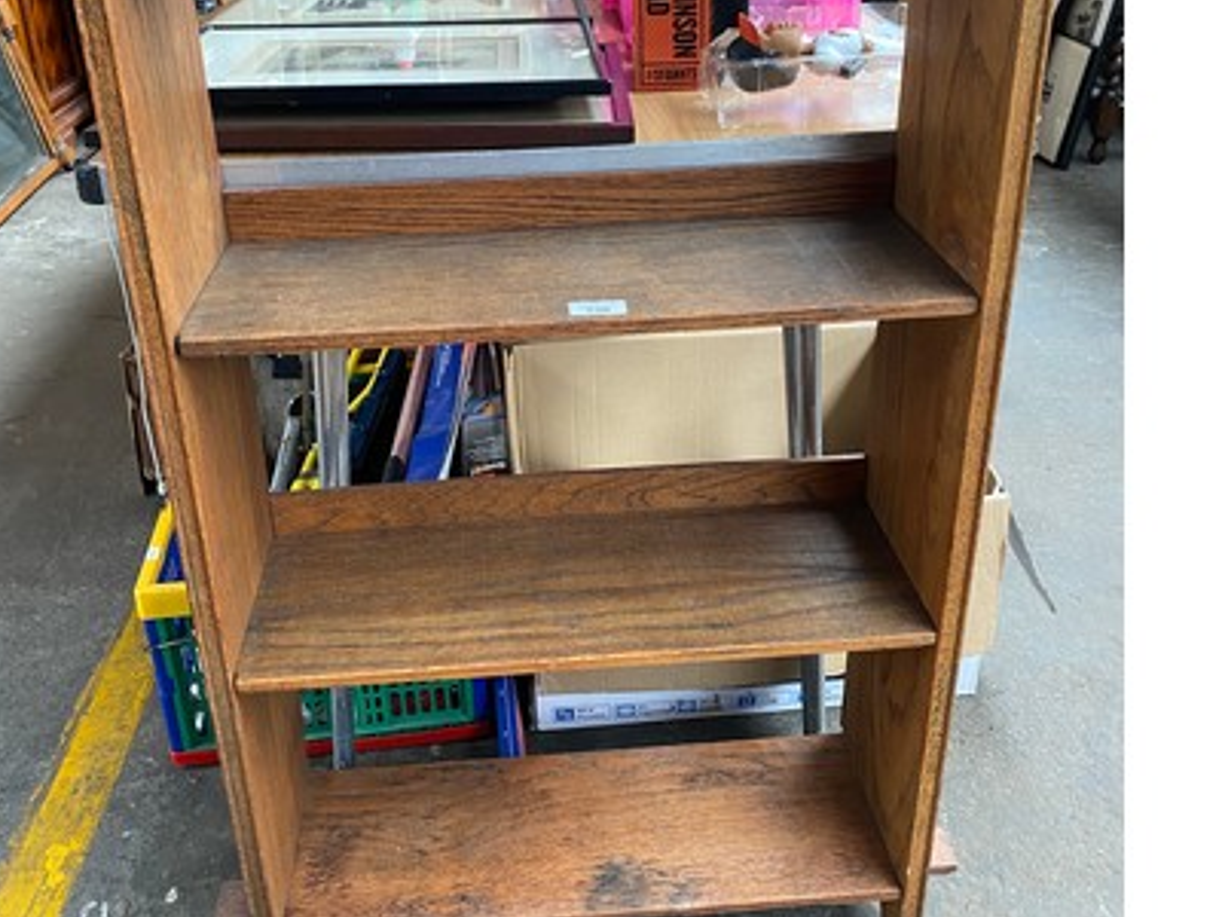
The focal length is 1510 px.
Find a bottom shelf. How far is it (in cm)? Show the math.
Position in the image: (581, 842)
Endpoints: (300, 860), (875, 823)
Span in the image = √((875 - 300)² + (860 - 823)²) = 576 px
Physical span ≈ 64.9 cm
Distance from the camera = focal length · physical span / span in the image = 1510 · 64.9 / 576 = 170.1 cm
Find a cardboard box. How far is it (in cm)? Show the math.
Position in the image: (704, 429)
Endpoints: (588, 343), (960, 692)
Span in the image = √((960 - 588)² + (692 - 343)²) = 510 px
Physical span ≈ 65.2 cm
Distance from the camera = focal length · physical span / span in the image = 1510 · 65.2 / 510 = 193.0 cm
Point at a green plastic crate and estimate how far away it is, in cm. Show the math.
Position in the image: (368, 701)
Endpoints: (145, 631), (487, 735)
Span in the image = √((487 - 145)² + (735 - 631)²) = 357 px
Physical span ≈ 46.2 cm
Distance from the camera = focal length · physical span / span in the image = 1510 · 46.2 / 357 = 195.4 cm
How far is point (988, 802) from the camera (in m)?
1.897
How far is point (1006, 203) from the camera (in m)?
1.318
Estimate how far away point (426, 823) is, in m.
1.736
